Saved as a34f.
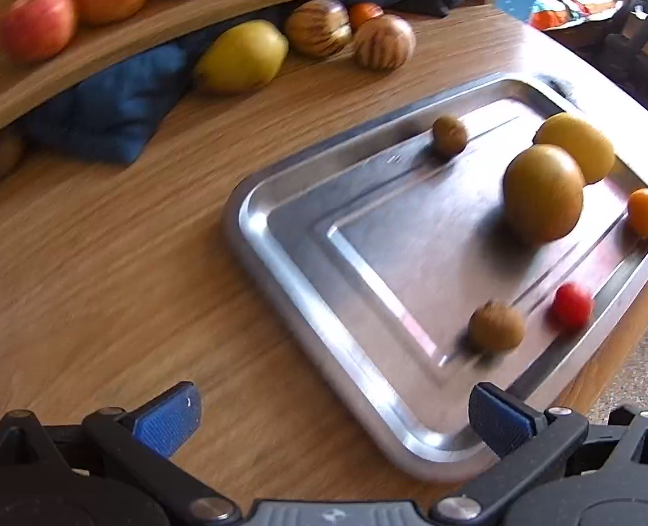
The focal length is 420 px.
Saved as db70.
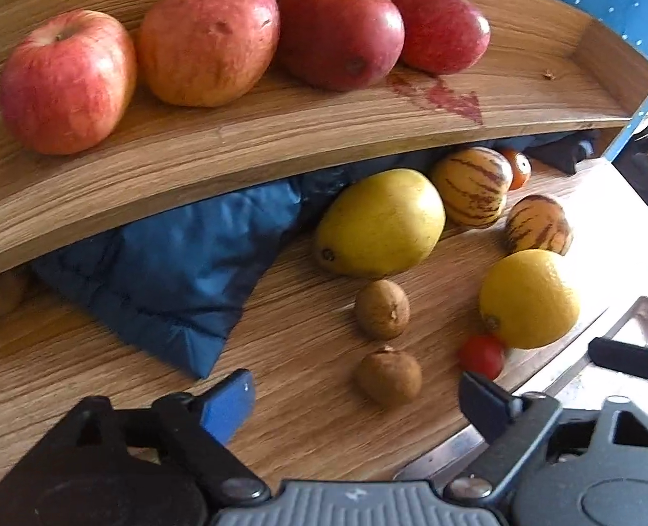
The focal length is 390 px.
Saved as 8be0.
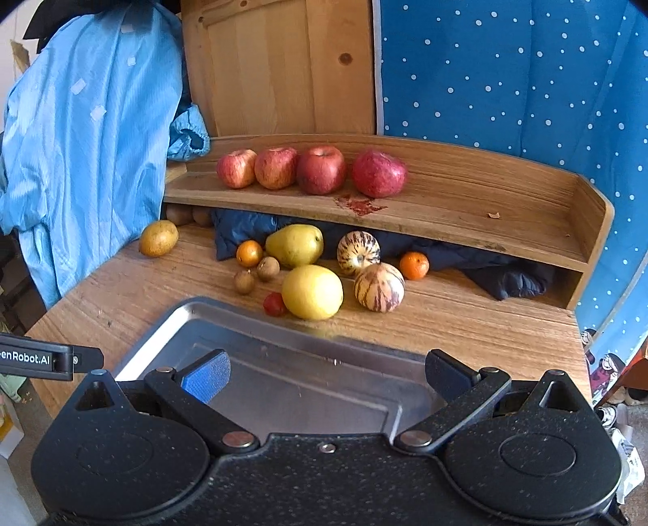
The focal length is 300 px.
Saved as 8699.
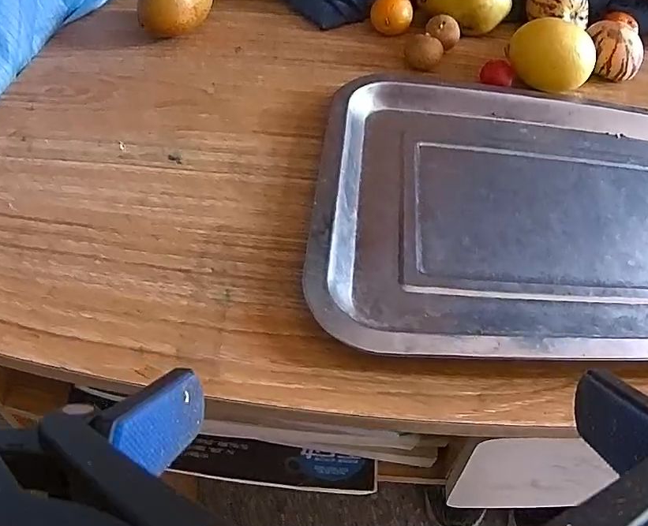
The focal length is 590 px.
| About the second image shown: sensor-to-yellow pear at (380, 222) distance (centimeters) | 18 |
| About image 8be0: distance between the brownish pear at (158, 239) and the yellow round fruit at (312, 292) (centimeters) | 27 |
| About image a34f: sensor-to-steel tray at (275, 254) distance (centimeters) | 23 |
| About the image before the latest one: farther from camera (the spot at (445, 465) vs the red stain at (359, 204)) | red stain at (359, 204) |
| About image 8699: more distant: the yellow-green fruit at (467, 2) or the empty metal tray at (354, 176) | yellow-green fruit |
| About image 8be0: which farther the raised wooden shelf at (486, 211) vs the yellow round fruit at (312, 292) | raised wooden shelf |
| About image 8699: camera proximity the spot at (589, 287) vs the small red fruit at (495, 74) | spot at (589, 287) |
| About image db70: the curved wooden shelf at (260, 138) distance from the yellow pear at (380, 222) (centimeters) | 7 |
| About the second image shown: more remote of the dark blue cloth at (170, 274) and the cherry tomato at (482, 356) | cherry tomato |
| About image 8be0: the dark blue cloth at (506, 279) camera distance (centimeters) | 30 |
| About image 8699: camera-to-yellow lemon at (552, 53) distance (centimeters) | 36 |
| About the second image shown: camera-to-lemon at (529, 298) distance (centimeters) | 17 |
